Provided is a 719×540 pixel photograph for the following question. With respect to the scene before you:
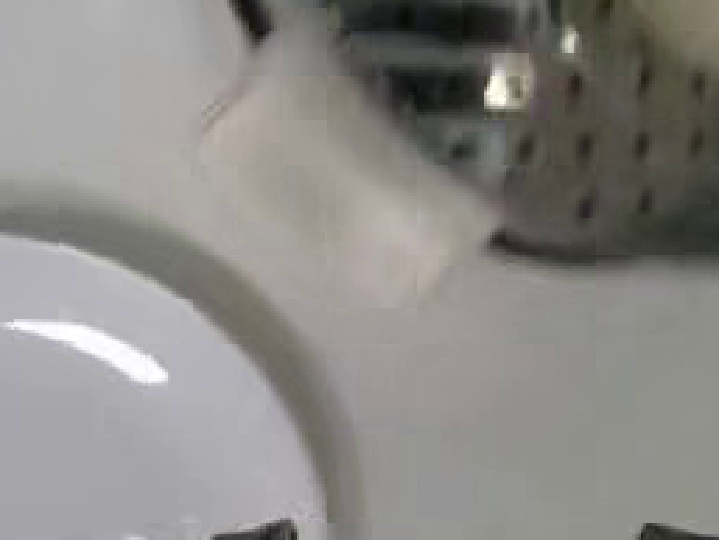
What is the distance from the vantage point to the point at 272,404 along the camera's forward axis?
440 millimetres

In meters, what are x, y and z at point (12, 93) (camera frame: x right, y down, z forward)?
(-0.157, -0.080, 0.435)

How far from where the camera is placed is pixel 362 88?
0.319 meters

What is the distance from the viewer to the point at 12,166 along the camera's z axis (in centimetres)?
43.5

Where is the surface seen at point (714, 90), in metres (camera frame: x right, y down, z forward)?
(0.135, -0.068, 0.342)

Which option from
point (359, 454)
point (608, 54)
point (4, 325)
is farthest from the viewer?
point (359, 454)

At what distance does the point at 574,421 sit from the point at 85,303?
268 mm

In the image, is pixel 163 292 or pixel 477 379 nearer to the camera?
pixel 163 292

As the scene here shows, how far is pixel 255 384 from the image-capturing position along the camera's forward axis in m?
0.439

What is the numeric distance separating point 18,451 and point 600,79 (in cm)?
30.8

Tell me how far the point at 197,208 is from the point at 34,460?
141 millimetres

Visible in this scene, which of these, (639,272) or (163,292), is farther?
(639,272)

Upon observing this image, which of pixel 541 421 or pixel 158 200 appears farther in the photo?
pixel 541 421

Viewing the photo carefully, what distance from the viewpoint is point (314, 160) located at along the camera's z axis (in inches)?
12.70

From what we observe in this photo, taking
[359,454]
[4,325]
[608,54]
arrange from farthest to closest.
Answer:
[359,454]
[4,325]
[608,54]

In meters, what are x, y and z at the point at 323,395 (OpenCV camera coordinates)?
(-0.018, 0.065, 0.473)

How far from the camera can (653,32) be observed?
334mm

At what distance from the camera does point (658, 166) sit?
0.341m

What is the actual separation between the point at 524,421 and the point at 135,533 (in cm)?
21.2

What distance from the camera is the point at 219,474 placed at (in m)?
0.453

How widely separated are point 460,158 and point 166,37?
0.626ft

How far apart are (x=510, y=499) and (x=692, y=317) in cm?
15.1

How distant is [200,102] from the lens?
1.494 feet
